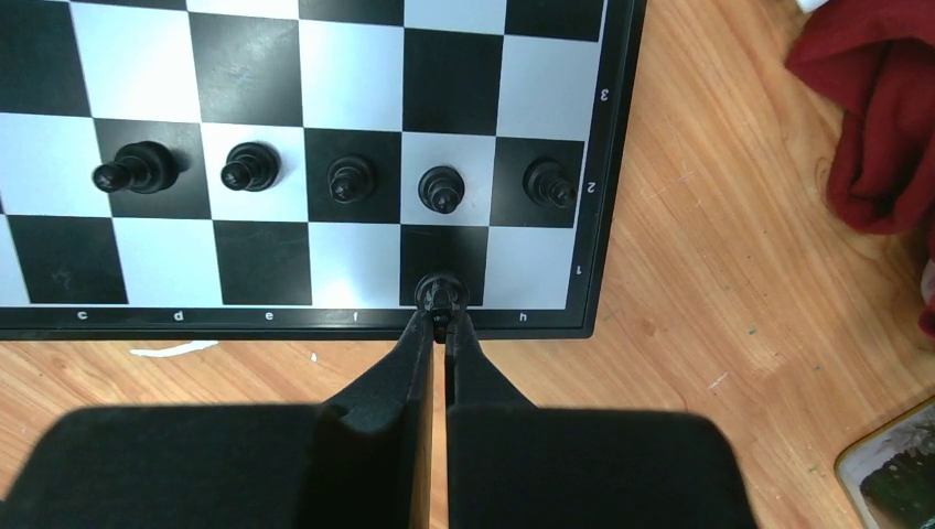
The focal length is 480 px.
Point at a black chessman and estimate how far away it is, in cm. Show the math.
Position in the image: (141, 171)
Edge pixels: (136, 143), (136, 192)
Apparent size = 192 - 143 = 49 px
Real size ≈ 1.5 cm
Depth = focal length * real size / apparent size = 480 * 1.5 / 49 = 14.7 cm
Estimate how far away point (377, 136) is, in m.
0.155
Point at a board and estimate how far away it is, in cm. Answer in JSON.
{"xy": [479, 87], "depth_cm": 15.4}
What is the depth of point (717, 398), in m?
0.231
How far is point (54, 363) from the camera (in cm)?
18.6
